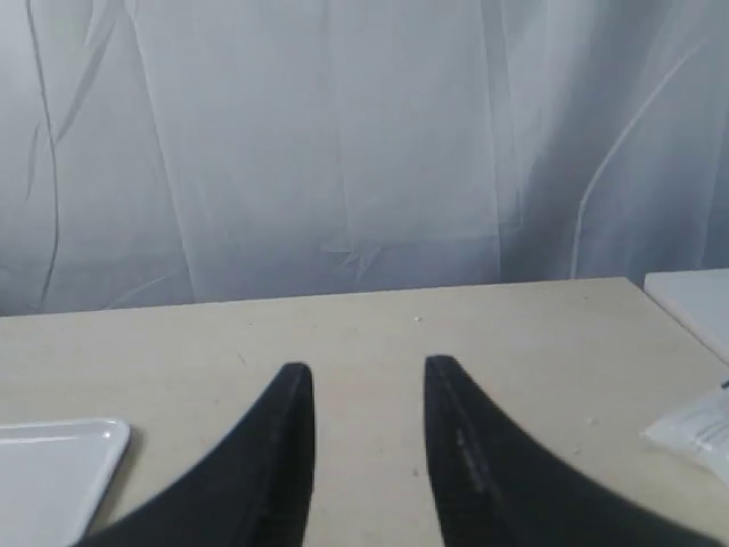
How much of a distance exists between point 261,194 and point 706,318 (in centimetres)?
55.3

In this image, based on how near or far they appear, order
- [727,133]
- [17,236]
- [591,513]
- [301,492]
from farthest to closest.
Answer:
[17,236] > [727,133] > [301,492] > [591,513]

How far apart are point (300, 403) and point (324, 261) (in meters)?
0.72

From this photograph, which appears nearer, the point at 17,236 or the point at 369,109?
the point at 369,109

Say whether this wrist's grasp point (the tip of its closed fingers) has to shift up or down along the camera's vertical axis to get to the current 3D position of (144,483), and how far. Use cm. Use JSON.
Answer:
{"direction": "down", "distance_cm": 15.2}

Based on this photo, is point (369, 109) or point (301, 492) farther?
point (369, 109)

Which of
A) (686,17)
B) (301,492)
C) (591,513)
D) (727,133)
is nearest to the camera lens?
(591,513)

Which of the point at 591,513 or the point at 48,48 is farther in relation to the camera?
the point at 48,48

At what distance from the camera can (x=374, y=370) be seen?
0.57 metres

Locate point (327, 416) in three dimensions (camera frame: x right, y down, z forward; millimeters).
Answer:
(-32, 150, 510)

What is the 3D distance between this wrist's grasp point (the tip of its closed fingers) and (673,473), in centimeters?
40.5

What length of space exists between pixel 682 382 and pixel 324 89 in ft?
1.70

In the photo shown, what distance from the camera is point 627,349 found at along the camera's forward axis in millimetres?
574

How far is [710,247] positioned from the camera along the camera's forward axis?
81.2 cm

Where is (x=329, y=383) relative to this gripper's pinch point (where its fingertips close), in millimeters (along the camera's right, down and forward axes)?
(-34, 97, 434)

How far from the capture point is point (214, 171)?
764 mm

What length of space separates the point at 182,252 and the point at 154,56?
266mm

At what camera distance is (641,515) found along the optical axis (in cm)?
6.2

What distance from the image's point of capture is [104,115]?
2.418 feet

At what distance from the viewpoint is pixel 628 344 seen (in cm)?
58.0

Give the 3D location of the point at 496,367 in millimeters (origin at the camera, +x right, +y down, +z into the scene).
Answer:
(132, 116, 559)

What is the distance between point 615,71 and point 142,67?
0.60 metres

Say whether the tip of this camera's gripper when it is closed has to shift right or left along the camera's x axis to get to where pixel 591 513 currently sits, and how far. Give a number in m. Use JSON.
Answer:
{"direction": "right", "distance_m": 0.024}

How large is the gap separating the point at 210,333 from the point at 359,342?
0.18m

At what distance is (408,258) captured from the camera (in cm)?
81.9

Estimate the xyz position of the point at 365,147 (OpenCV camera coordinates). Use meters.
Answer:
(0.003, -0.139, 0.754)

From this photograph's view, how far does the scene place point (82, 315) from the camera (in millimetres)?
719
